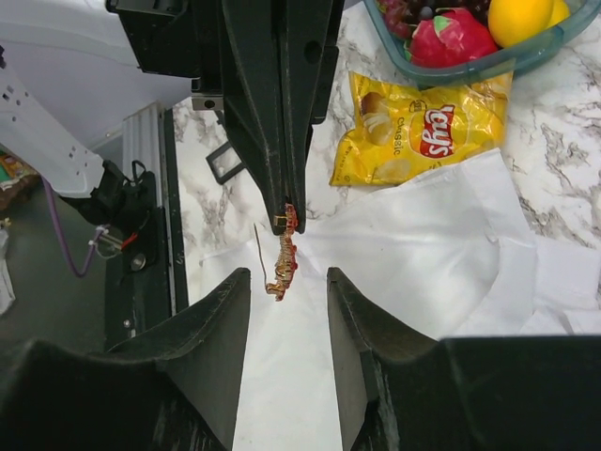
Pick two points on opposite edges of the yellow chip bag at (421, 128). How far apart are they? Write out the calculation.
Real size ~ 18.8 cm
Opposite edges: (354, 128), (504, 129)
Apparent size = sqrt((504 - 354)**2 + (129 - 128)**2) = 150 px
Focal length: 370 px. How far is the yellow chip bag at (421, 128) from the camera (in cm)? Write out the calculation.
Depth = focal length * real size / apparent size = 370 * 18.8 / 150 = 46.4 cm
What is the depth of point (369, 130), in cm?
51.2
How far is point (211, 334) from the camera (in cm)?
8.7
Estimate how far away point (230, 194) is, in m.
0.61
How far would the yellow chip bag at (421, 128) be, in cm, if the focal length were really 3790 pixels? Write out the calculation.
Depth = focal length * real size / apparent size = 3790 * 18.8 / 150 = 475.0 cm
